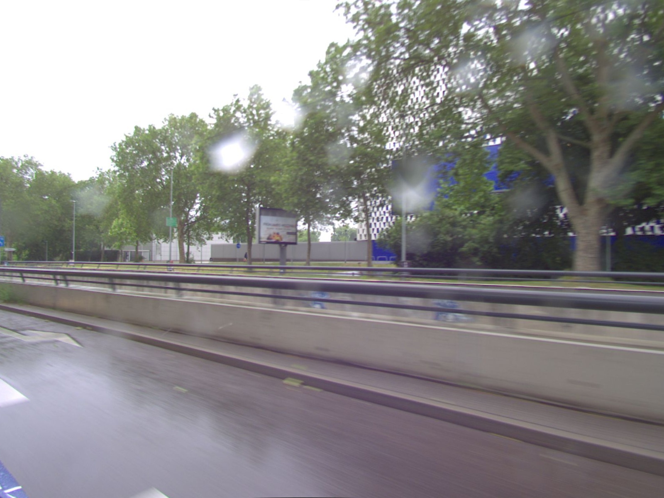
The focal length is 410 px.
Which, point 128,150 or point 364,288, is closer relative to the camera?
point 364,288

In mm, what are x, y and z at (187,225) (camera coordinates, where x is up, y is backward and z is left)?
(3785, -66672, 23741)

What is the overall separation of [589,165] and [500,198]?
9027mm

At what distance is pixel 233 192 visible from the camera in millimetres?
39089

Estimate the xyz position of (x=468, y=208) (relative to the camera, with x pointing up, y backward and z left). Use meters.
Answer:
(3.50, -37.92, -12.19)

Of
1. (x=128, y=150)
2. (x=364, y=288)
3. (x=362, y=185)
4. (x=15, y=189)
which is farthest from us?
(x=15, y=189)

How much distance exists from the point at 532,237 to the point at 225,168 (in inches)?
1004

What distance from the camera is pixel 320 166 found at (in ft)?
84.8

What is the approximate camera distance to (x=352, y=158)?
27233 mm

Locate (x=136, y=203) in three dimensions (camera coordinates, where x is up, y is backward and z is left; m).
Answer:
(6.15, -55.99, 27.23)

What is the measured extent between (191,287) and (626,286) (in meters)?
16.5

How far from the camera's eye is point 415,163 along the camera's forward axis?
3036 centimetres

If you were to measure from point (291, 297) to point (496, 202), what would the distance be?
28103 millimetres

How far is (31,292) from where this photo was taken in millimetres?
8484

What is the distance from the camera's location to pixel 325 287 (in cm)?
1486

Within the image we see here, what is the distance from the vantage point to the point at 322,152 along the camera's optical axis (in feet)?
83.7

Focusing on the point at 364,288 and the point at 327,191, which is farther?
the point at 327,191

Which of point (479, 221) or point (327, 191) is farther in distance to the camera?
point (479, 221)

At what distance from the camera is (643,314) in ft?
32.1

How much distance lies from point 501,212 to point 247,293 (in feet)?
77.5

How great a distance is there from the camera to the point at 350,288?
561 inches

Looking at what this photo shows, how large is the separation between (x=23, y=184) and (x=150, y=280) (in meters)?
71.1

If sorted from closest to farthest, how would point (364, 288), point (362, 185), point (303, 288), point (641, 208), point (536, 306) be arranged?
point (536, 306), point (364, 288), point (303, 288), point (362, 185), point (641, 208)
